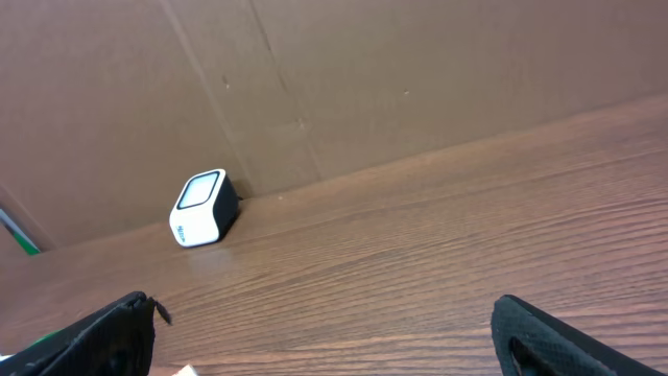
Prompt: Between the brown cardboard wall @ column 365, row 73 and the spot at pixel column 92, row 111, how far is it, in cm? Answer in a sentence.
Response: I'd say 54.7 cm.

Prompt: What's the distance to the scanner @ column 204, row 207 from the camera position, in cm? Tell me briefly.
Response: 56.3 cm.

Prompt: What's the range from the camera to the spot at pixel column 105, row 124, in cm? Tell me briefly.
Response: Around 68.0 cm.

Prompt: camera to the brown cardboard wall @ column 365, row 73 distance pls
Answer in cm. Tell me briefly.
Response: About 56.2 cm.

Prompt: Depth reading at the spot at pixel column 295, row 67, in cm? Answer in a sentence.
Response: It's roughly 57.3 cm from the lens.

